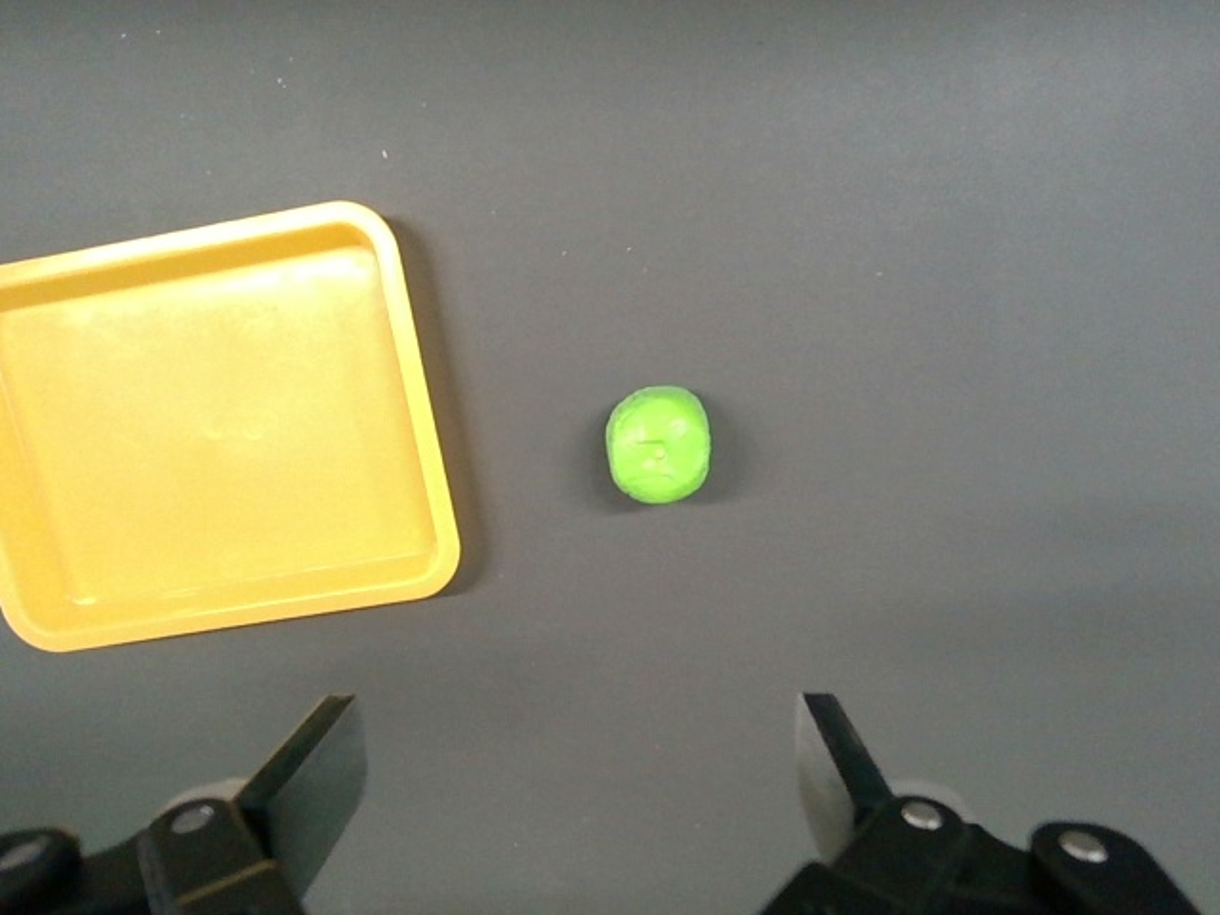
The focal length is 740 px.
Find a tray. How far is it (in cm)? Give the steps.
Position in the image: (222, 448)
Edge pixels: (178, 234), (237, 624)
Size in the image = sqrt((237 - 178)^2 + (624 - 234)^2) = 394 px
Physical size: about 26.7 cm
Depth = focal length * physical size / size in the image = 740 * 26.7 / 394 = 50.1 cm
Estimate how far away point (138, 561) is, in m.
0.537
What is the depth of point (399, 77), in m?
0.478
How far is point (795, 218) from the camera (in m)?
0.483
